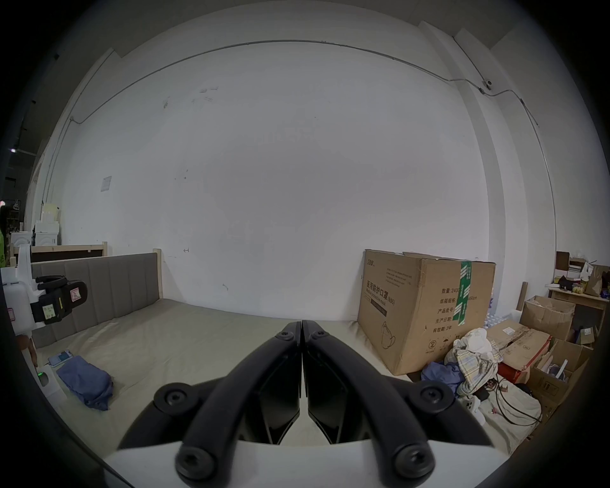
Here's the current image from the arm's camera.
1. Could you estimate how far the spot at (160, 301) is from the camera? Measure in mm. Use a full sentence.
Along the camera's viewing axis, the spot at (160, 301) is 1020 millimeters out.
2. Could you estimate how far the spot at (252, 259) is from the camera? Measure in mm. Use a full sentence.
Along the camera's viewing axis, the spot at (252, 259) is 1147 millimeters out.
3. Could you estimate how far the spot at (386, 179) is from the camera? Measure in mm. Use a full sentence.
Along the camera's viewing axis, the spot at (386, 179) is 1156 millimeters out.
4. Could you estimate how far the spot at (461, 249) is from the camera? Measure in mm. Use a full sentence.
Along the camera's viewing axis, the spot at (461, 249) is 1189 millimeters out.
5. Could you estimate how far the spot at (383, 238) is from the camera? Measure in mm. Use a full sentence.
Along the camera's viewing axis, the spot at (383, 238) is 1166 millimeters out.
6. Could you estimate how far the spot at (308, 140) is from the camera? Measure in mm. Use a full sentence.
Along the camera's viewing axis, the spot at (308, 140) is 1139 millimeters out.
